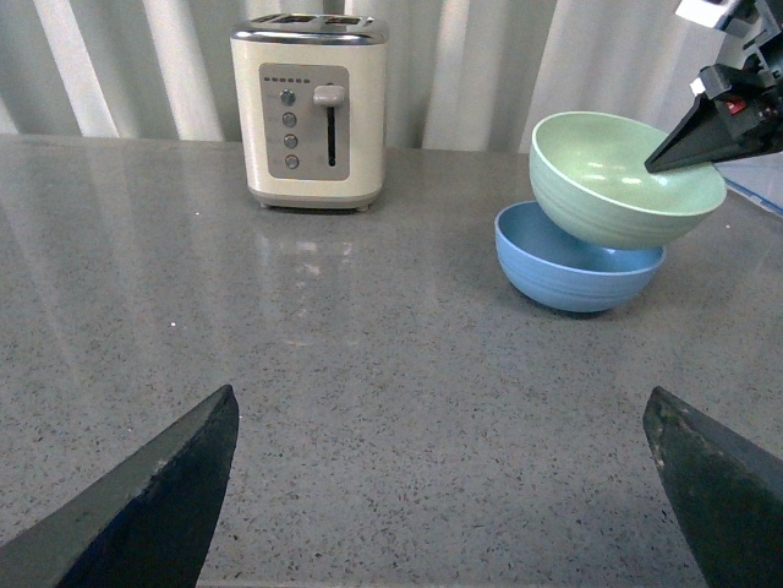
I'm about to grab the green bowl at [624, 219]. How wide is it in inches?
4.8 inches
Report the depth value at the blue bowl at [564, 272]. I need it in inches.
13.6 inches
